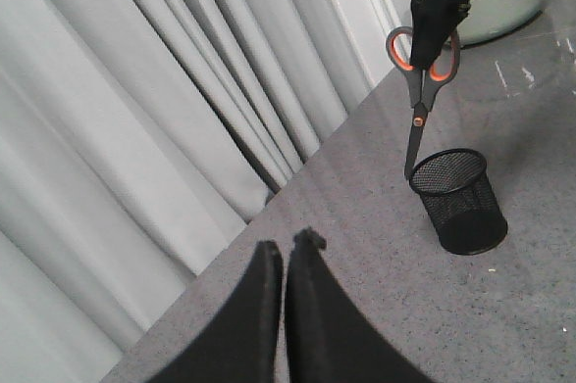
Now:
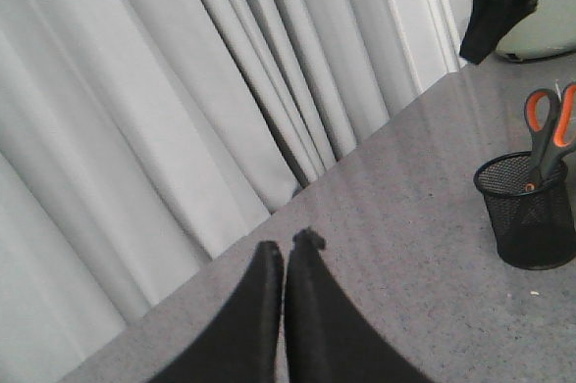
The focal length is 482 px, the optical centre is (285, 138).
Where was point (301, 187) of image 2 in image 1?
[273, 193]
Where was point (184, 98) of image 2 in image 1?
[149, 126]
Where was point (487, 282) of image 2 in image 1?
[450, 265]
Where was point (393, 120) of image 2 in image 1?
[352, 117]
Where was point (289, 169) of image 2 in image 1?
[259, 178]
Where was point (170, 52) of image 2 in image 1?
[128, 83]
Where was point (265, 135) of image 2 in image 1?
[232, 149]
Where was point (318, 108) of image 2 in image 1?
[279, 114]
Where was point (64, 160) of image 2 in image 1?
[39, 205]
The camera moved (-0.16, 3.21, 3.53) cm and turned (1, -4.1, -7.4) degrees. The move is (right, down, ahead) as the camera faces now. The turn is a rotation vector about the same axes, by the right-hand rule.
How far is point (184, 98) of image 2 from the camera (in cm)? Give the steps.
Same point in image 1: (149, 126)
Lens distortion: small
With the camera's turn undone = (149, 126) rotated by (-1, 4.1, 7.4) degrees = (188, 120)
Disparity in y = 120 − 98 = 22 px
Pixels from centre = 120 − 138 = -18 px
Depth = (focal length × move down − pixels from centre × move ahead) ÷ disparity = (482 × 3.21 − (-18) × 3.53) ÷ 22 = (1547.22 − (-63.54)) ÷ 22 = 1610.76 ÷ 22 = 73.2 cm
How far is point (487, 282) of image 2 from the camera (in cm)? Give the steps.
Same point in image 1: (450, 265)
Lens distortion: small
With the camera's turn undone = (450, 265) rotated by (-1, 4.1, 7.4) degrees = (471, 301)
Disparity in y = 301 − 282 = 19 px
Pixels from centre = 301 − 138 = 163 px
Depth = (focal length × move down − pixels from centre × move ahead) ÷ disparity = (482 × 3.21 − 163 × 3.53) ÷ 19 = (1547.22 − 575.39) ÷ 19 = 971.83 ÷ 19 = 51.1 cm
